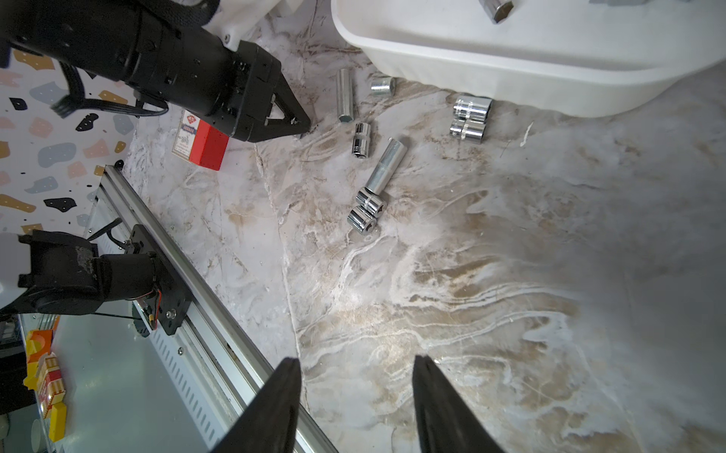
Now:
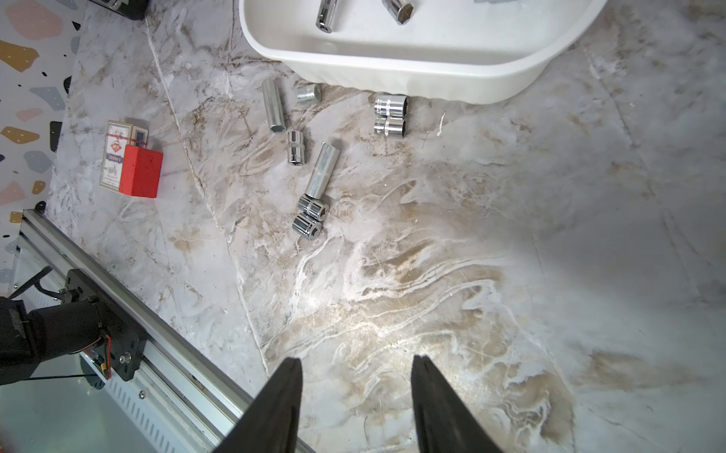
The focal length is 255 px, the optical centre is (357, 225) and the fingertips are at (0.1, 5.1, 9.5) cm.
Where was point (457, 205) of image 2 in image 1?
[533, 225]
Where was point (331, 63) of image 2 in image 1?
[415, 54]
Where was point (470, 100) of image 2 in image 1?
[569, 111]
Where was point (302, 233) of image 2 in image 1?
[356, 226]
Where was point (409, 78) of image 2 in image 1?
[502, 78]
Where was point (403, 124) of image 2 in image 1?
[483, 129]
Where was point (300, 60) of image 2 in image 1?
[382, 49]
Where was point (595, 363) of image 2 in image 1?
[688, 437]
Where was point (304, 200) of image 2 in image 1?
[363, 194]
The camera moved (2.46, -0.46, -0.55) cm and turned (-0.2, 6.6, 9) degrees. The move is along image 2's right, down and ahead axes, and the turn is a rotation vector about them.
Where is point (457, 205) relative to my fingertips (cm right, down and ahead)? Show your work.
Match in image 1: (533, 225)
Lens distortion: small
Corrected for the turn = (533, 225) rotated by (0.2, -6.6, -9) degrees = (491, 201)
Parallax in x = 491 - 457 = 34 px
Pixels from centre = 491 - 357 = 134 px
Depth = (focal length * move right - pixels from centre * move ahead) / parallax = (255 * 2.46 - 134 * (-0.55)) / 34 = (627.3 - (-73.7)) / 34 = 701 / 34 = 20.6 cm
Right of the camera ~ 8.1 cm
Down from the camera ~ -1.4 cm
From the fingertips = (right, down, depth) - fingertips = (8.1, -1.4, 20.6) - (0.1, 5.1, 9.5) = (8.0, -6.5, 11.1) cm
Between the fingers? no
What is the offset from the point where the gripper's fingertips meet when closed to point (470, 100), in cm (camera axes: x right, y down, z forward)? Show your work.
Match in image 1: (569, 111)
Lens distortion: small
Corrected for the turn = (569, 111) rotated by (0.2, -6.6, -9) degrees = (506, 92)
Parallax in x = 506 - 470 = 36 px
Pixels from centre = 506 - 357 = 149 px
Depth = (focal length * move right - pixels from centre * move ahead) / parallax = (255 * 2.46 - 149 * (-0.55)) / 36 = (627.3 - (-81.95)) / 36 = 709.25 / 36 = 19.7 cm
Right of the camera ~ 8.7 cm
Down from the camera ~ -9.0 cm
From the fingertips = (right, down, depth) - fingertips = (8.7, -9.0, 19.7) - (0.1, 5.1, 9.5) = (8.6, -14.1, 10.2) cm
Between the fingers? no
